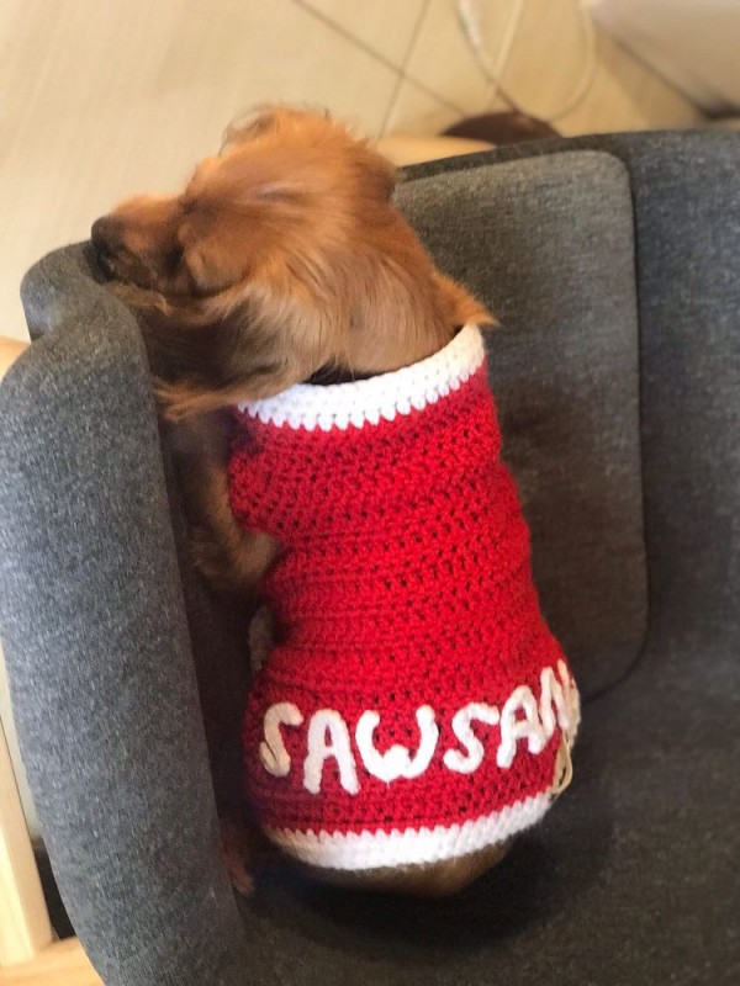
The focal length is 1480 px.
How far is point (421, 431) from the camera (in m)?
0.799
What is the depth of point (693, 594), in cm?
108.7
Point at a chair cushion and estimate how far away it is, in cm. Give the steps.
Pixel: (561, 377)
Opposite edges: (521, 163), (617, 677)
Apparent size = √((617 - 521)² + (677 - 163)²) = 523 px
True size ≈ 35.0 cm
Distance = focal length · true size / apparent size = 1480 · 35.0 / 523 = 99.0 cm
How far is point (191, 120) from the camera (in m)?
1.163
